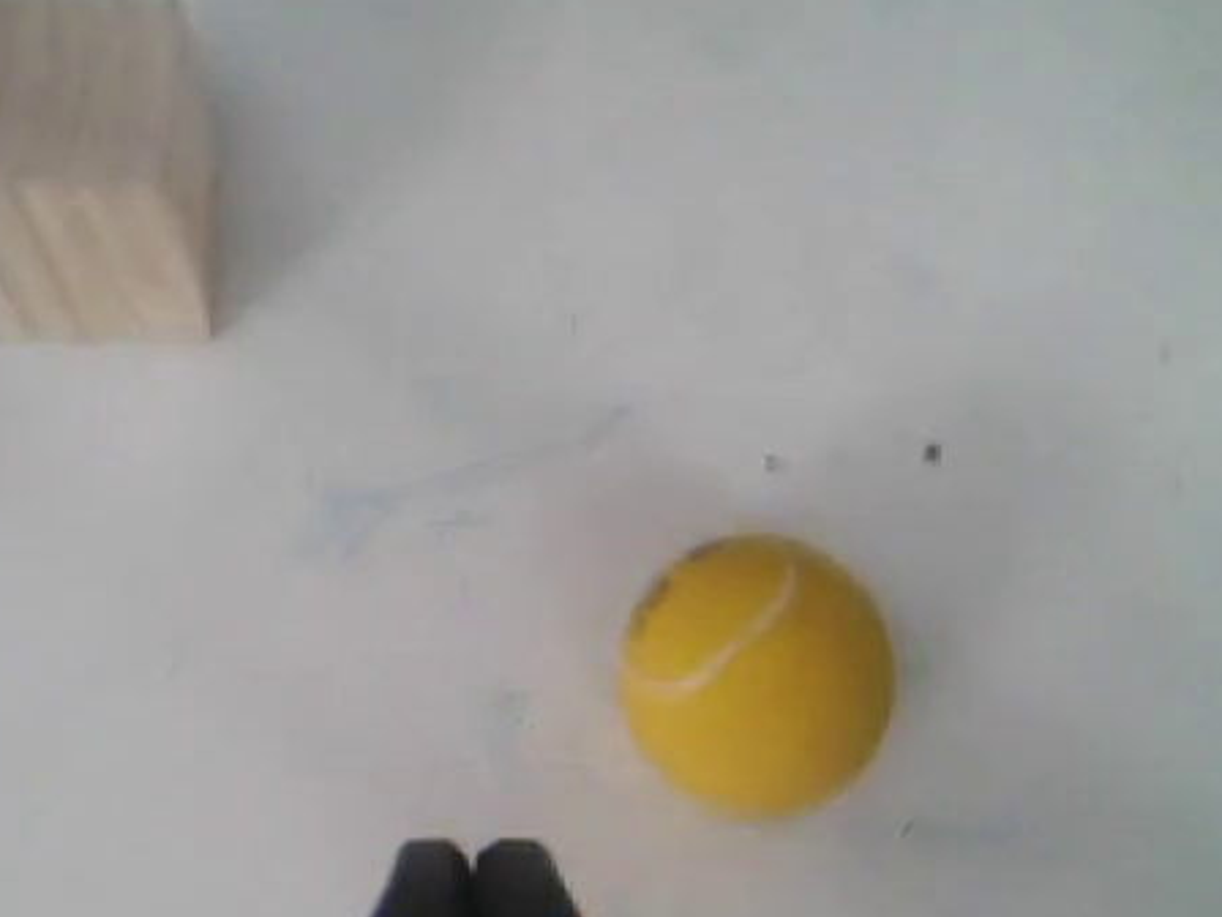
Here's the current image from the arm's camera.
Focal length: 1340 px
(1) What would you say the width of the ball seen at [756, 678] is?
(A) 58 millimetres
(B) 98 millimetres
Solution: A
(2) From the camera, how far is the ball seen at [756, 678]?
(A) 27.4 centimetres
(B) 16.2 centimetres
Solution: A
